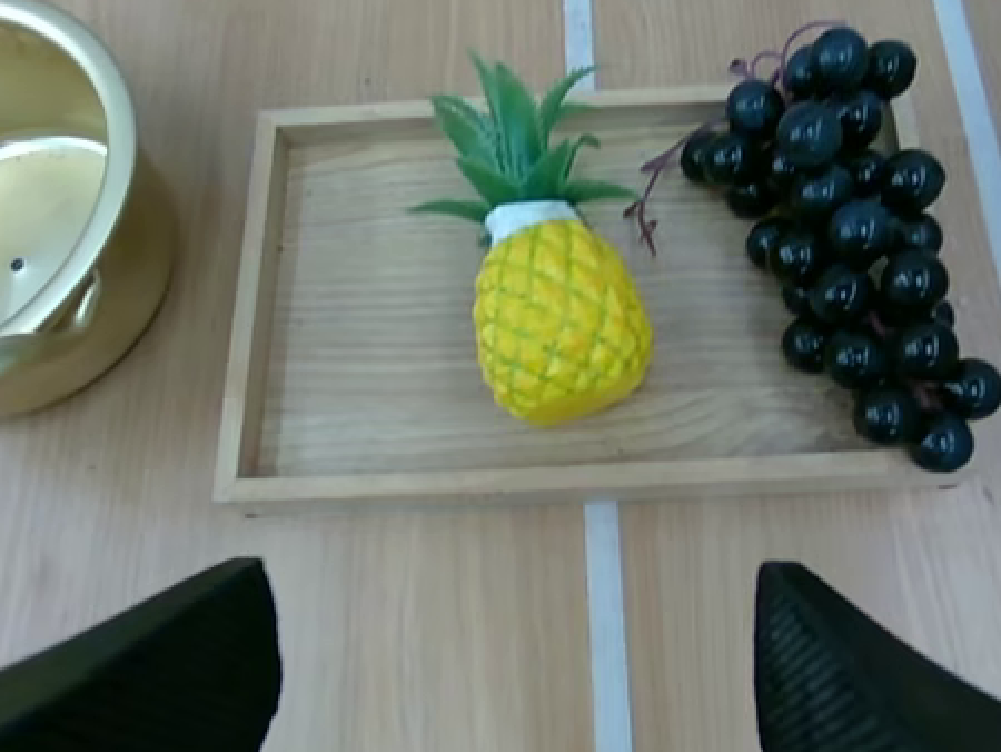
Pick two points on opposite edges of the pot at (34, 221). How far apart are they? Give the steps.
Actual size ≈ 14.7 cm
Opposite edges: (33, 1), (33, 408)
Size in the image = 408 − 1 = 407 px
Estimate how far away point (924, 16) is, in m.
0.378
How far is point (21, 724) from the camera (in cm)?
6.8
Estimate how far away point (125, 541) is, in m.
0.317
